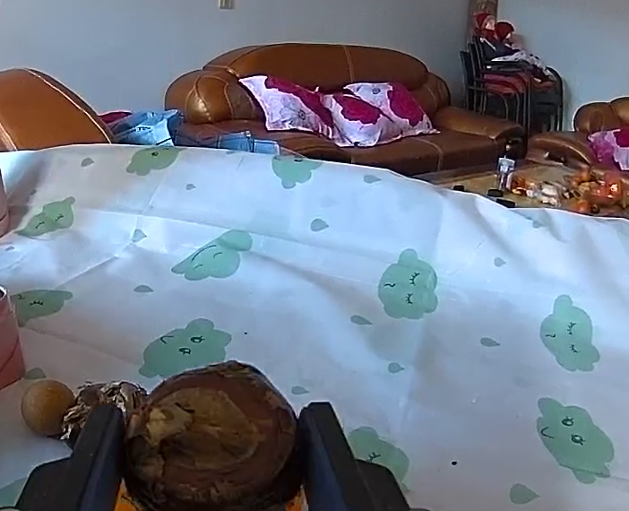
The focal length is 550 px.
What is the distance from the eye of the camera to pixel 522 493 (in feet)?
0.709

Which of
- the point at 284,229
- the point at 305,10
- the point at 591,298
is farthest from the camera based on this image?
the point at 305,10

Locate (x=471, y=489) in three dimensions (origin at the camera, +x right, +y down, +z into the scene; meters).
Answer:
(0.072, 0.099, 0.218)

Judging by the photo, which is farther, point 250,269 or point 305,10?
point 305,10

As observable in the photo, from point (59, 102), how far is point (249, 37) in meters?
1.916

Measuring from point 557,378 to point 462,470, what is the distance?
4.38 inches

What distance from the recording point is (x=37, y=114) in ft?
4.154

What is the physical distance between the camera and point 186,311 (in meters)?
0.344

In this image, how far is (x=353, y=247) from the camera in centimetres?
41.6

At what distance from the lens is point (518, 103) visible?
3706mm

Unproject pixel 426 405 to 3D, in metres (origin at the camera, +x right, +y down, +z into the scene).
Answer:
(0.059, 0.075, 0.271)

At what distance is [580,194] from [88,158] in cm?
183.7

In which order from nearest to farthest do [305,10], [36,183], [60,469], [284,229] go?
[60,469] → [284,229] → [36,183] → [305,10]

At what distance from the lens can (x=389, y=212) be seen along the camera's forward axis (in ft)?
1.386

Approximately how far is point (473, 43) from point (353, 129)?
1.940 m

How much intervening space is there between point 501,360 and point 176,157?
329 mm

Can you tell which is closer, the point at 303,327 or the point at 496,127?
the point at 303,327

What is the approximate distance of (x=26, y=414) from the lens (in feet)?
0.710

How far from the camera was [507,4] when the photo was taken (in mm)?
4110

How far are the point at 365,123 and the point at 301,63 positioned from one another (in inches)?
22.17

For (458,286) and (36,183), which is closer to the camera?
(458,286)

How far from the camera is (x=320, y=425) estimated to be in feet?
0.349

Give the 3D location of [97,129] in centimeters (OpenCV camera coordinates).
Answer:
(-54.5, -32.9, 130.4)
